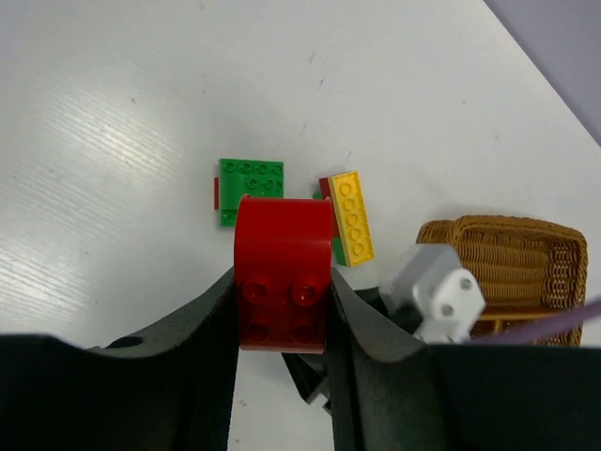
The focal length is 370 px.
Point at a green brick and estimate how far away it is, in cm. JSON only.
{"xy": [259, 178], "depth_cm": 34.0}
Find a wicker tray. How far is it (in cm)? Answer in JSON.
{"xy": [527, 263], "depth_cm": 56.5}
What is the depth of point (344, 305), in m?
0.101
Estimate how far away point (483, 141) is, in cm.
52.8
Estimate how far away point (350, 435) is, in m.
0.079
